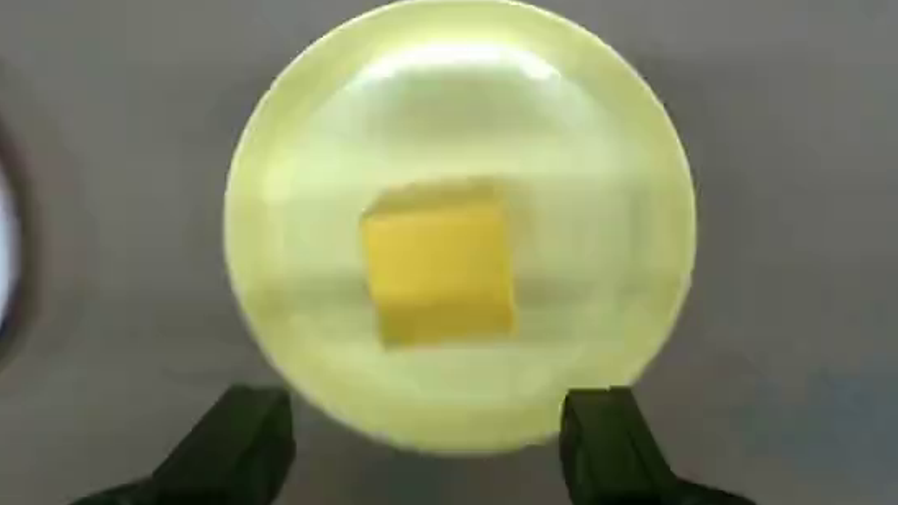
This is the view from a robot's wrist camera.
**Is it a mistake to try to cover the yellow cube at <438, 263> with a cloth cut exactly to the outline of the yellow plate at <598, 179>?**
No.

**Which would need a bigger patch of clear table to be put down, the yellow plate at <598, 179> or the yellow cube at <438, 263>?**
The yellow plate.

